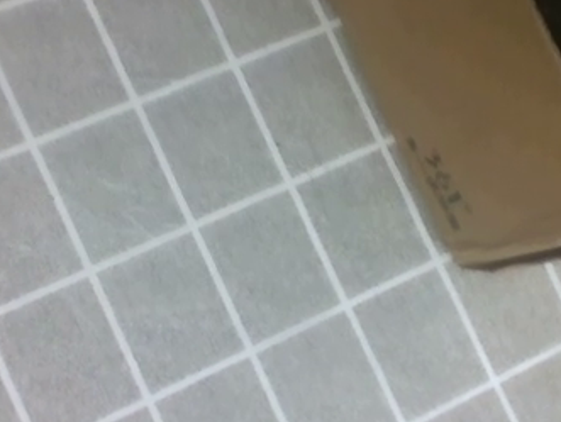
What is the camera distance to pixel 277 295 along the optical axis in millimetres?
357

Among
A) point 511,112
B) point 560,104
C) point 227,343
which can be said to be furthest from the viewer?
point 227,343

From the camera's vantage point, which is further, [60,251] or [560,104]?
[60,251]

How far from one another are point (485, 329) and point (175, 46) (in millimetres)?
152

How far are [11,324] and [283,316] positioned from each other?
9.2 cm

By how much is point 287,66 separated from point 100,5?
0.229 feet

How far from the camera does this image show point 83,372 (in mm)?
337

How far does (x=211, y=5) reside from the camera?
1.214ft

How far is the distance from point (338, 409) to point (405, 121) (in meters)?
0.104

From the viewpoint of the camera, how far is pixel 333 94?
0.375 meters

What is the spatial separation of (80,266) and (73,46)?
77 millimetres

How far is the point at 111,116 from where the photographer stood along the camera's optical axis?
35.4cm

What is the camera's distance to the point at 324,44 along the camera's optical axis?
1.239ft

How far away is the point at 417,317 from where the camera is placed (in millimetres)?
368

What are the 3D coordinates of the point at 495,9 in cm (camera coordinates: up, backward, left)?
(5.4, -27.3, -5.7)

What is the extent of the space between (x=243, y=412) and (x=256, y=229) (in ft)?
0.209

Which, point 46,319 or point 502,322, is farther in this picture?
point 502,322

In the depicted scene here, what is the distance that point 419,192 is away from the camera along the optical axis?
37.5 cm

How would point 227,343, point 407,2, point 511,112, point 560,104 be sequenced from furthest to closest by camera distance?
point 227,343 > point 407,2 > point 511,112 > point 560,104

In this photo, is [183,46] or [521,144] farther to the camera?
[183,46]

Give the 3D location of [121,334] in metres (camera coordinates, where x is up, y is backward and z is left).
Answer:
(-0.042, -0.342, 0.054)

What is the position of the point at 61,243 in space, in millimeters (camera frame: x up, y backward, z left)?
(-11, -343, 74)

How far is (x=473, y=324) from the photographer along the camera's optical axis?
14.66 inches
